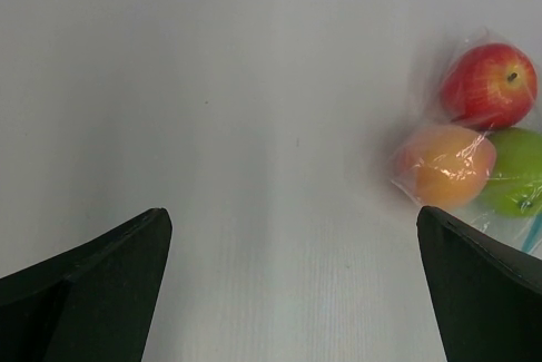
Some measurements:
Can you tell whether the red fruit seen at (490, 89) is broader than 2.1 inches?
a: Yes
b: No
a
